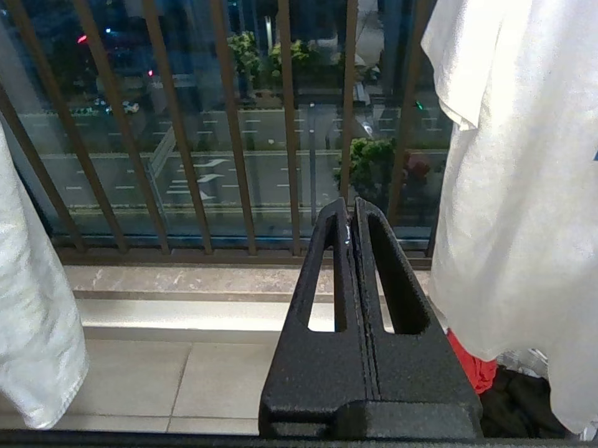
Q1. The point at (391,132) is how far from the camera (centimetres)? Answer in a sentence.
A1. In this image, the depth of the point at (391,132) is roughly 93.1 centimetres.

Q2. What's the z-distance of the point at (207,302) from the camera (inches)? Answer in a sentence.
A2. The range from the camera to the point at (207,302) is 46.3 inches.

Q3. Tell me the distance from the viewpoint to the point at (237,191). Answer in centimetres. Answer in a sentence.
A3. From the viewpoint of this photo, the point at (237,191) is 107.2 centimetres away.

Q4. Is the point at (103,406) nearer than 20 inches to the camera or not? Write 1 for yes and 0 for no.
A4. 0

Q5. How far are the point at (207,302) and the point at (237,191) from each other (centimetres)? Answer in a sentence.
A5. Between the point at (207,302) and the point at (237,191), the distance is 34.4 centimetres.

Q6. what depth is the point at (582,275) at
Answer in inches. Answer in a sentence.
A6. From the lens, the point at (582,275) is about 17.9 inches away.

